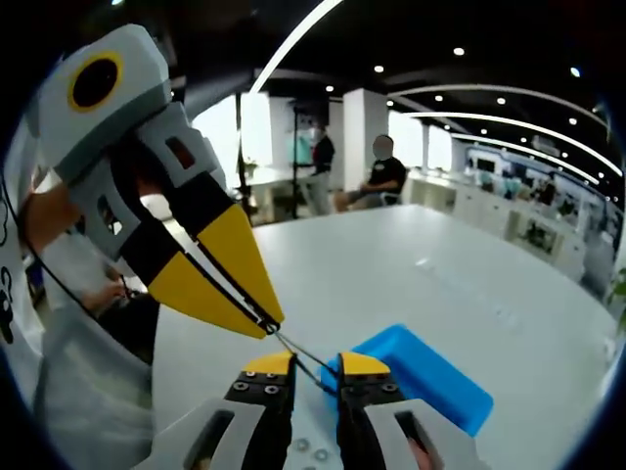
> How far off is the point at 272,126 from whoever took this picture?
~318.0 cm
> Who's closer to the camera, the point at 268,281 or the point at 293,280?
the point at 268,281
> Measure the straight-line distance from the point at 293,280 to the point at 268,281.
~35.3 cm
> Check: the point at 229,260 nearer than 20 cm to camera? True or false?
true
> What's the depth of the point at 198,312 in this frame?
~6.6 cm
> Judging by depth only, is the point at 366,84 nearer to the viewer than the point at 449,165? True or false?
true
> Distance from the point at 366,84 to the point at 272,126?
~180.6 cm
